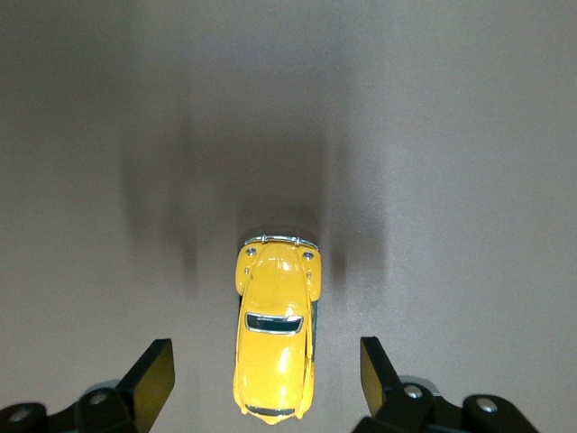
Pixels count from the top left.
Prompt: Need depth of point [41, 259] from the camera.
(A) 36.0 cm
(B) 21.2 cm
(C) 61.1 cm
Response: (B) 21.2 cm

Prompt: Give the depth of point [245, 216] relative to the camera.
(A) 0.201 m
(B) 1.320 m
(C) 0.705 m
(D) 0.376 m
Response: (A) 0.201 m

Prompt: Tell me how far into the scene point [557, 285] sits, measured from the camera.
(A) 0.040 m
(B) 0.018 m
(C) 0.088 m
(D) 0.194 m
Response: (D) 0.194 m

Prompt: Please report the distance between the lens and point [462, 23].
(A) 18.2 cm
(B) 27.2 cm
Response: (A) 18.2 cm

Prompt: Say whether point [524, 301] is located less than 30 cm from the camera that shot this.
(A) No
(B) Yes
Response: (B) Yes

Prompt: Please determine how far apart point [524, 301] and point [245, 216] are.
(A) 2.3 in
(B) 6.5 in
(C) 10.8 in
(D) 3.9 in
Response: (B) 6.5 in

